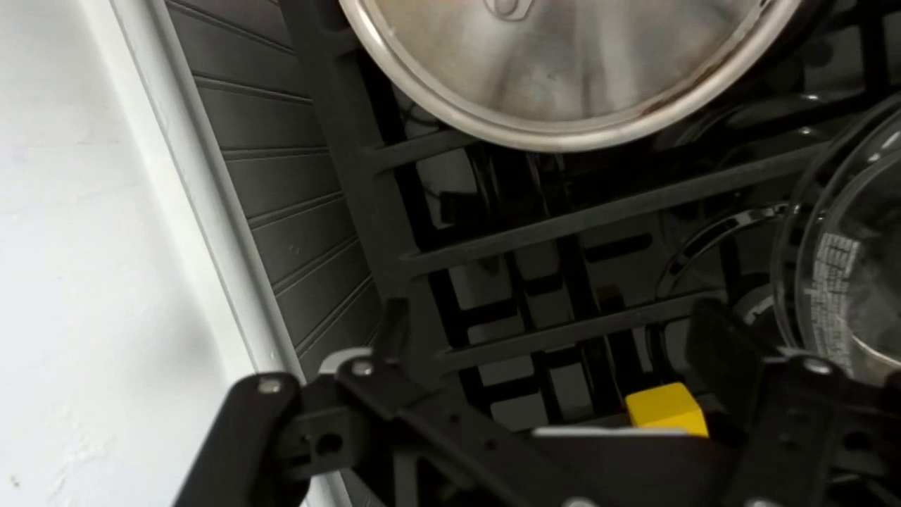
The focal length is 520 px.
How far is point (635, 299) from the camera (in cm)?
27.3
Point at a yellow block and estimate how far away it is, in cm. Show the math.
Position in the image: (664, 407)
Edges: (625, 400), (701, 411)
Span in pixels = sqrt((701 - 625)^2 + (411 - 400)^2) = 77 px
True span ≈ 3.3 cm
Depth = focal length * true span / span in pixels = 520 * 3.3 / 77 = 22.3 cm
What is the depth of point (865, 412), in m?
0.111
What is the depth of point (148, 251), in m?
0.238
